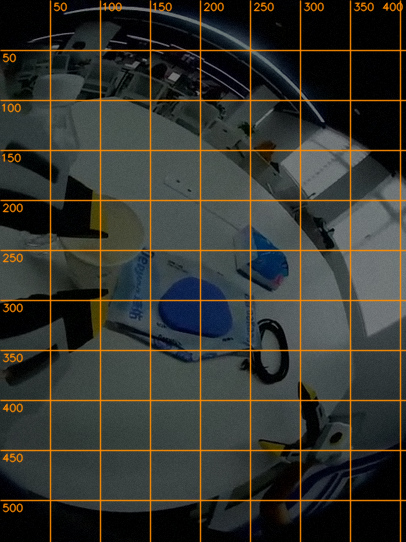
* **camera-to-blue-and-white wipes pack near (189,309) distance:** 22.6 centimeters.
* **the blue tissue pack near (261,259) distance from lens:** 33.6 centimeters.
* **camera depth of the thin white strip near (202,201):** 40.6 centimeters.
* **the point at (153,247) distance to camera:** 25.8 centimeters.
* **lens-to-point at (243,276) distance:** 35.9 centimeters.
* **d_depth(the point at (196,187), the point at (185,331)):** 20.8 centimeters.
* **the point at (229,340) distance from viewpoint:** 24.2 centimeters.
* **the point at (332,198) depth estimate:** 214.2 centimeters.
